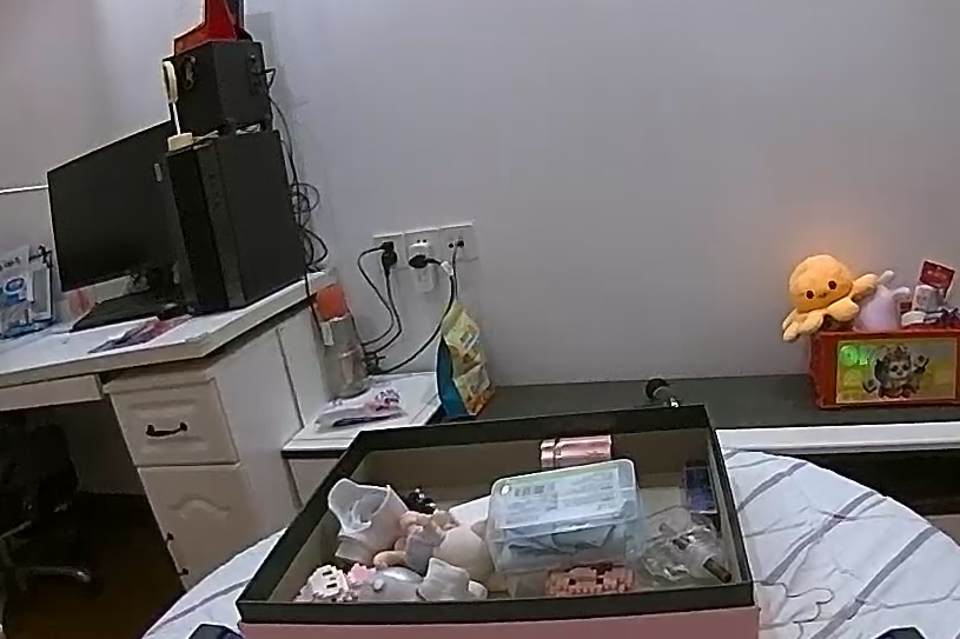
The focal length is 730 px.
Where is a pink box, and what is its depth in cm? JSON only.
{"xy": [648, 633], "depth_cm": 34.8}
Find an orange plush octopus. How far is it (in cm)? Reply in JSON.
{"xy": [825, 294], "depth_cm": 132.9}
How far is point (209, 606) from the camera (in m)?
0.46
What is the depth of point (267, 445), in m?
1.43
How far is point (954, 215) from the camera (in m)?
1.36
